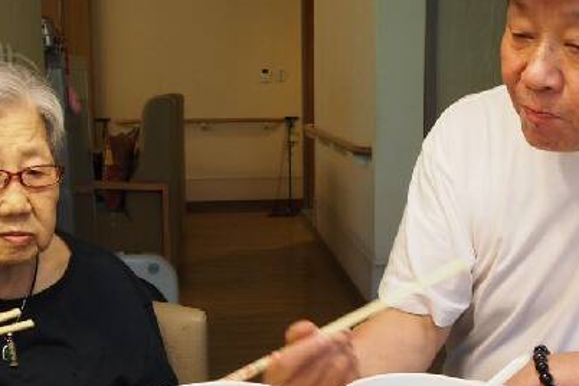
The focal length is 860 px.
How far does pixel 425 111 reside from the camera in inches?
190

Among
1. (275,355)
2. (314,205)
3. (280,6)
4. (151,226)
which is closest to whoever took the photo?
(275,355)

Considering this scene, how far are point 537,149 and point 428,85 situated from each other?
331cm

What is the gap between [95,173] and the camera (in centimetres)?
703

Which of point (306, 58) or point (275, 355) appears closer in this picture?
point (275, 355)

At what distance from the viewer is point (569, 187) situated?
5.13 feet

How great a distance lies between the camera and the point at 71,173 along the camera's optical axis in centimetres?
465

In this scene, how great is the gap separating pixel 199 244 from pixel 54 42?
106 inches

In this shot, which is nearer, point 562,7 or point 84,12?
point 562,7

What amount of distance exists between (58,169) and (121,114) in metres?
8.15

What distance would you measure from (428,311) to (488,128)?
38cm

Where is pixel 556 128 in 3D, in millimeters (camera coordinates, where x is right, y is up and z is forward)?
(439, 105, 1423)

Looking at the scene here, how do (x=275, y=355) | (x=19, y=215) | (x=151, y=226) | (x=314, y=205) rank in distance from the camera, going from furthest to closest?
(x=314, y=205) → (x=151, y=226) → (x=19, y=215) → (x=275, y=355)

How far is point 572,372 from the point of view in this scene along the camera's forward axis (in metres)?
1.29

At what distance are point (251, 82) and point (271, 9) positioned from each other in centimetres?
83

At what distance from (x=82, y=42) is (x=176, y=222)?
154 inches

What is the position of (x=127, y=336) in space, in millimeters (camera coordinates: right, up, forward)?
(-327, -289, 1709)

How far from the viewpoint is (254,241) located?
7.55 metres

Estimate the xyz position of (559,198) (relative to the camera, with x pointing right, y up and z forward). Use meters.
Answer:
(0.49, -0.01, 1.56)

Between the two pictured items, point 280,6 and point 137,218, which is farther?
point 280,6

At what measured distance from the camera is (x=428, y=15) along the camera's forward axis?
4.77 meters

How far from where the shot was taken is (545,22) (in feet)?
4.46

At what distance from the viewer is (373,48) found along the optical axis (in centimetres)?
479
